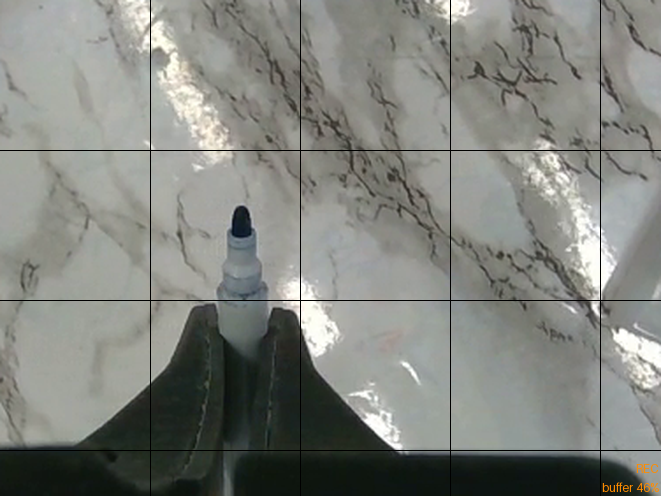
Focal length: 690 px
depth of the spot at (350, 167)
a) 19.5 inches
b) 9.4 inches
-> b)
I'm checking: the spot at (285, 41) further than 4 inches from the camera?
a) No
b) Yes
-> b)
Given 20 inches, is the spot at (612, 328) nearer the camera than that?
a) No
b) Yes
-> b)
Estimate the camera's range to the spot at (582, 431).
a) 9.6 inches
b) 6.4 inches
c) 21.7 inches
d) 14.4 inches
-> a)
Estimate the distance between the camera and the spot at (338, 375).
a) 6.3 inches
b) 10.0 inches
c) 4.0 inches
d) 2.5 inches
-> b)
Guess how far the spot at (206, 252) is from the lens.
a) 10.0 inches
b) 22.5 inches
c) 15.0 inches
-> a)
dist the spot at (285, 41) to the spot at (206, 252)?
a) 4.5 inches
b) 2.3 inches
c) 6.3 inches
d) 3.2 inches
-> d)
